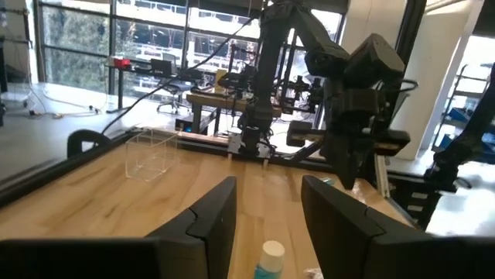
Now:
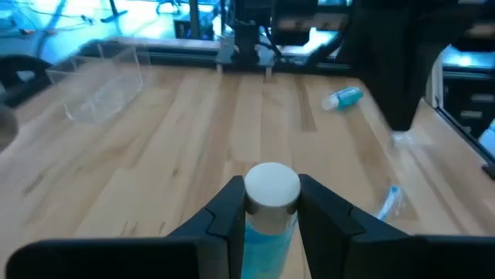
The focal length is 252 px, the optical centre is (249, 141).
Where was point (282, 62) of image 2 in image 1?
[275, 157]
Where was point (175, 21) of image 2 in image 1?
[177, 120]
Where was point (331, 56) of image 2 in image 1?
[310, 157]
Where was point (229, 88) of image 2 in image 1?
[237, 170]
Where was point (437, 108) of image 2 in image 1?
[385, 197]
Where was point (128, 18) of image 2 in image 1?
[132, 113]
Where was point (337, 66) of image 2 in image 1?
[315, 164]
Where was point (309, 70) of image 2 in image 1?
[295, 164]
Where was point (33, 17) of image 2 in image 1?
[45, 102]
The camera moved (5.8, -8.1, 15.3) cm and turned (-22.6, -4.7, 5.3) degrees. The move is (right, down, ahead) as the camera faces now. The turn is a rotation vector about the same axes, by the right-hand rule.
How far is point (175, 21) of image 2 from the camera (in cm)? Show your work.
In image 1: (177, 120)
Lens distortion: small
Corrected for the turn = (177, 120) rotated by (22.6, 4.7, -5.3) degrees = (186, 19)
Parallax in x = 186 - 175 = 11 px
Pixels from centre = 186 - 249 = -63 px
Depth = (focal length · move right - pixels from centre · move ahead) / parallax = (252 · 5.8 - (-63) · 15.3) / 11 = (1461.6 - (-963.9)) / 11 = 2425.5 / 11 = 220.5 cm
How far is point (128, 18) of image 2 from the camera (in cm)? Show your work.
In image 1: (132, 113)
Lens distortion: small
Corrected for the turn = (132, 113) rotated by (22.6, 4.7, -5.3) degrees = (137, 17)
Parallax in x = 137 - 128 = 9 px, too small to triangulate
Depth by eye ≈ 356.3 cm
